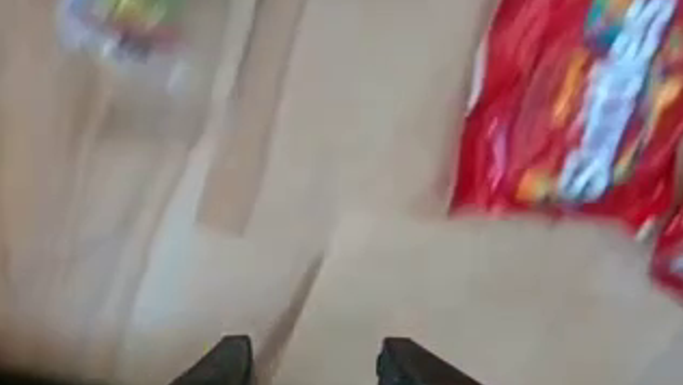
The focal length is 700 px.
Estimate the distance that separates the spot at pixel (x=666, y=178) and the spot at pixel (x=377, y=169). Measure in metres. ~0.081 metres
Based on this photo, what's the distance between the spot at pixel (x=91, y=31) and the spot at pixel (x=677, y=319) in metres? About 0.217 metres.
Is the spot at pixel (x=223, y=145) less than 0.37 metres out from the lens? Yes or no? Yes
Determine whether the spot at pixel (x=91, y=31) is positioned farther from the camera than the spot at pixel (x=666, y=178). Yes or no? No
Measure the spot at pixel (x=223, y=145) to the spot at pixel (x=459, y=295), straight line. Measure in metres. 0.097 metres or so.
